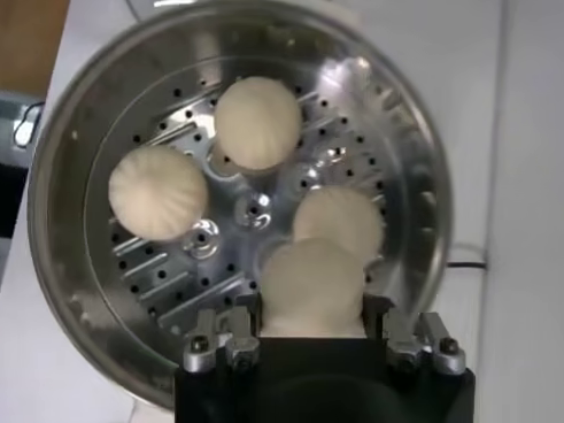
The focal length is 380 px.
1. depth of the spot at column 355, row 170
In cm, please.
Around 34.3 centimetres
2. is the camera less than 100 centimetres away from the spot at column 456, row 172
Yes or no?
Yes
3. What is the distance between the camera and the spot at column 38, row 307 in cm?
Around 44.7 centimetres
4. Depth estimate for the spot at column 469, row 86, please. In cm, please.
Around 52.7 centimetres
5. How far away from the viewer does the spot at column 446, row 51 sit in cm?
Around 53.0 centimetres
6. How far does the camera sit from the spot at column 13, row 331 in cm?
Around 44.2 centimetres
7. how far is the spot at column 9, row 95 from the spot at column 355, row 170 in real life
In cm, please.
Around 104.9 centimetres
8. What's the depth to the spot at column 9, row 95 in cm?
Around 99.7 centimetres
